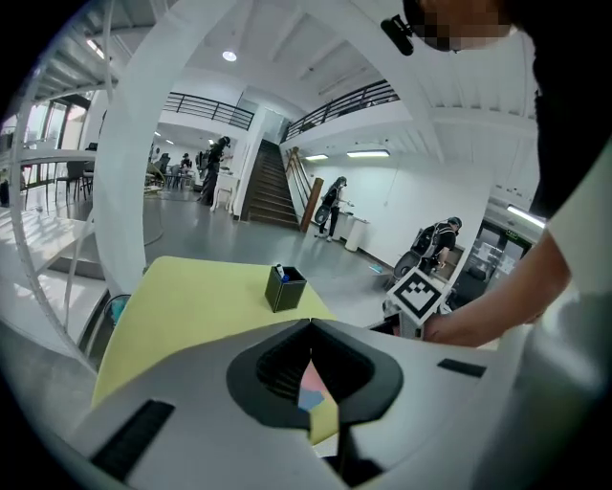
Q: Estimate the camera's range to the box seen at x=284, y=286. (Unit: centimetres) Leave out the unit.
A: 38.6
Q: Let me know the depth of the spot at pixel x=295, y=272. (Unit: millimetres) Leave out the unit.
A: 475
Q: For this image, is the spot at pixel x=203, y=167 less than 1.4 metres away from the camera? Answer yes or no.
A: No
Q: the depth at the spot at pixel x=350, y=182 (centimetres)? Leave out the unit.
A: 371.1
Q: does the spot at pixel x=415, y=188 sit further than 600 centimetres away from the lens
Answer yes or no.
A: No
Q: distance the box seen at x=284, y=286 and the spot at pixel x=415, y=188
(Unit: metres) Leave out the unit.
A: 3.292
